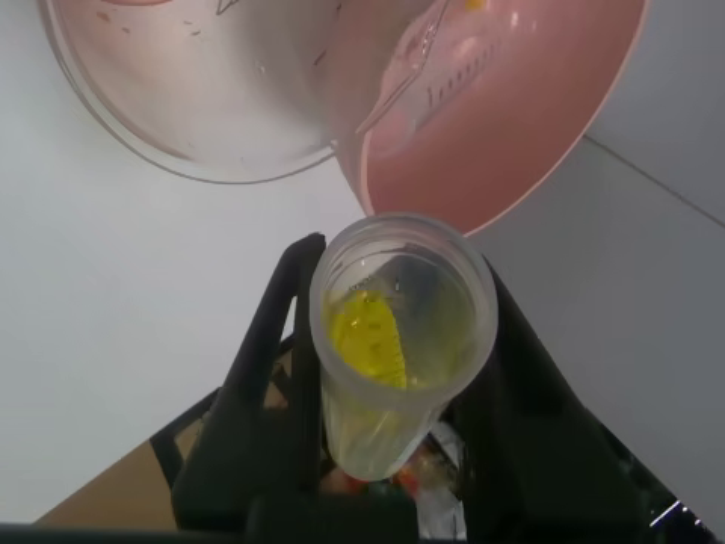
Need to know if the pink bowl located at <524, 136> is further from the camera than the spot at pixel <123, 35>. yep
